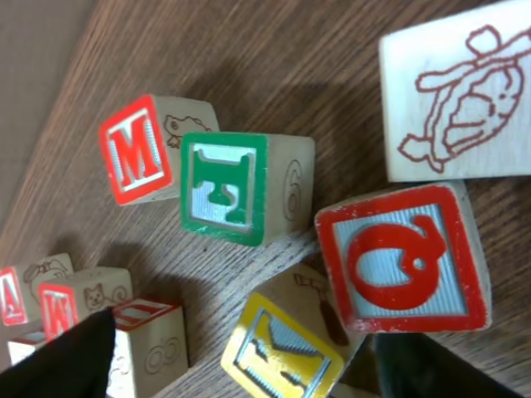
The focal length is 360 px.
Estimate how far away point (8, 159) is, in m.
0.21
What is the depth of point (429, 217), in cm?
7.2
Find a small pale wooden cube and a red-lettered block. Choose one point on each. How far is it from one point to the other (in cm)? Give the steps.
Small pale wooden cube: at (476, 65), depth ≈ 6.4 cm
Red-lettered block: at (397, 236), depth ≈ 7.6 cm
Gap across the image ≈ 3.3 cm
Depth gap = 7.6 − 6.4 = 1.2 cm
Total distance = √(gap across the image² + depth gap²) = √(3.3² + 1.2²) = 3.5 cm
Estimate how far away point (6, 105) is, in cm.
18.2
